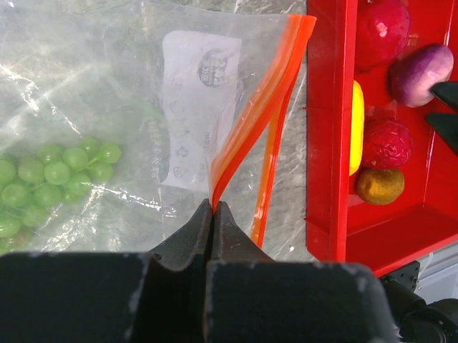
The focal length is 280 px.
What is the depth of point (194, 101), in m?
0.28
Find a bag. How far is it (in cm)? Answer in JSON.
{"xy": [180, 86], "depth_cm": 27.6}
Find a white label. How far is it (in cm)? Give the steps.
Pixel: (201, 61)
Opposite edges: (189, 189), (202, 33)
Span in the image = sqrt((202 - 189)^2 + (189 - 33)^2) = 157 px
True span ≈ 15.9 cm
Distance from the camera = focal length * true span / span in the image = 280 * 15.9 / 157 = 28.4 cm
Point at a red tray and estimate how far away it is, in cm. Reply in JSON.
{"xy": [381, 237], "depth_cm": 41.5}
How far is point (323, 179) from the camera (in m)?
0.32
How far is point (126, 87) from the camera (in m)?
0.26
